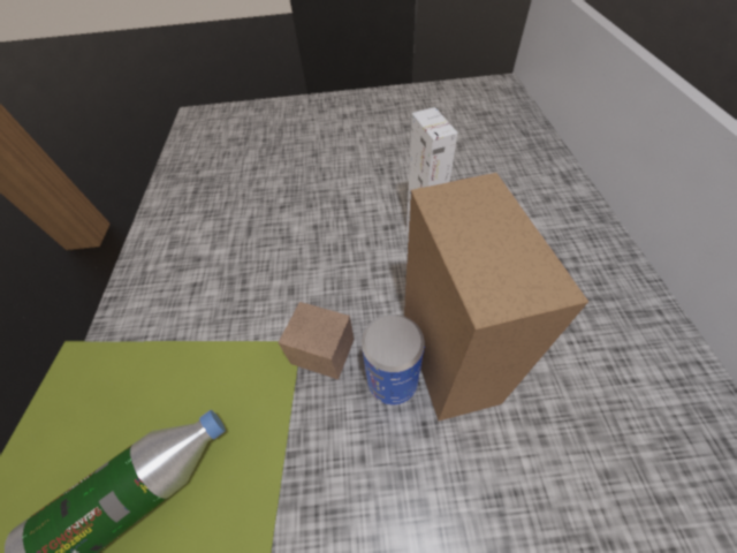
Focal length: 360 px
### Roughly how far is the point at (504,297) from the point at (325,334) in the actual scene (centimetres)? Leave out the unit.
24.3

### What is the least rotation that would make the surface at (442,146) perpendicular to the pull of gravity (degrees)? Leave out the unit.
90

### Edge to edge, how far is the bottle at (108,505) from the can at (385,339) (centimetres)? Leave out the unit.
17.5

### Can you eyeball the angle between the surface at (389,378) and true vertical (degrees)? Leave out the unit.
0

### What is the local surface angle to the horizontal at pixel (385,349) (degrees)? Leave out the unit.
0

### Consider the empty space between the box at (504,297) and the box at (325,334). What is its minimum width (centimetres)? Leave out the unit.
7.7

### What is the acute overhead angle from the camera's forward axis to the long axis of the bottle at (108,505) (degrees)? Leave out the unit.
55

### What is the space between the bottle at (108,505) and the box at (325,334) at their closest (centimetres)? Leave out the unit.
10.4

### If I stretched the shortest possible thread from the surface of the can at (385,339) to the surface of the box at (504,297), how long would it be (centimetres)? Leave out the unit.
0.7

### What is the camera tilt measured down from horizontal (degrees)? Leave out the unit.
54

